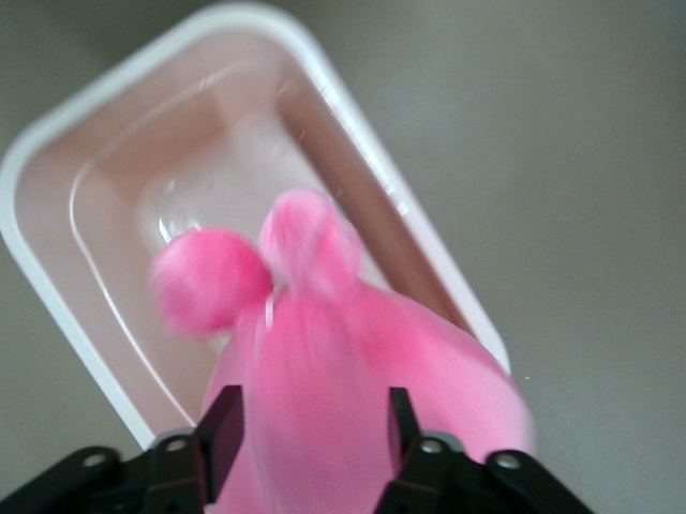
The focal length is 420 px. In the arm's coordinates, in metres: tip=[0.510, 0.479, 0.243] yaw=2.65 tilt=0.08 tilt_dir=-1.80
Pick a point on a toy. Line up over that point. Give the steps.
Toy: at (322, 354)
Spot straight below the gripper: (322, 390)
Gap right in the image ≈ 0.000 m
Gap up in the image ≈ 0.013 m
Image right, in the arm's axes = (cos(yaw), sin(yaw)) = (cos(2.65), sin(2.65)) = (-0.882, 0.472)
Image up, in the arm's axes = (-sin(yaw), cos(yaw)) = (-0.472, -0.882)
Move = gap right × image right + gap up × image up = 0.000 × (-0.882, 0.472) + 0.013 × (-0.472, -0.882) = (-0.006, -0.011) m
Goal = tip + move = (0.510, 0.479) + (-0.006, -0.011) = (0.504, 0.468) m
Distance to move = √((-0.006)² + (-0.011)²) = 0.013 m
Already lined up (within 0.02 m)? 0.013 < 0.02, so yes
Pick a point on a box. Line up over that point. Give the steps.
Box: at (118, 161)
Spot straight below the gripper: (322, 390)
Gap right in the image ≈ -0.186 m
Gap up in the image ≈ 0.138 m
Image right, in the arm's axes = (cos(yaw), sin(yaw)) = (cos(2.65), sin(2.65)) = (-0.882, 0.472)
Image up, in the arm's axes = (-sin(yaw), cos(yaw)) = (-0.472, -0.882)
Move = gap right × image right + gap up × image up = -0.186 × (-0.882, 0.472) + 0.138 × (-0.472, -0.882) = (0.099, -0.210) m
Goal = tip + move = (0.510, 0.479) + (0.099, -0.210) = (0.609, 0.269) m
Distance to move = √(0.099² + (-0.210)²) = 0.232 m
Already lined up (within 0.02 m)? 0.232 ≥ 0.02, so no
